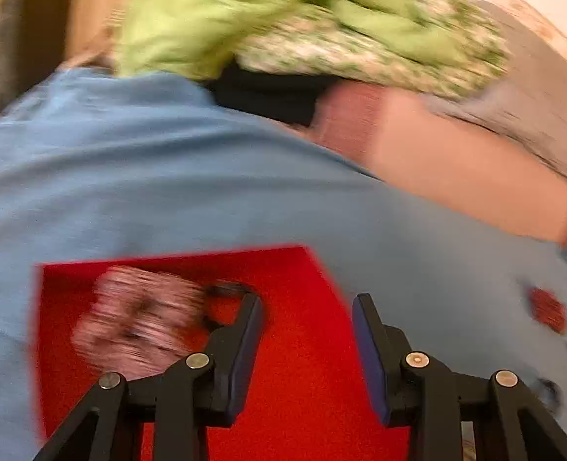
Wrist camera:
**Question:** the spot at pixel (413, 161) vs the spot at pixel (296, 216), which is further away
**Answer:** the spot at pixel (413, 161)

**Question:** In this picture, how far from the camera is the spot at pixel (241, 69) (centimetres)?
**Answer:** 52.5 cm

**Question:** Estimate how far from the lens the spot at pixel (423, 0) is. (in centimetres)
**Answer:** 43.4 cm

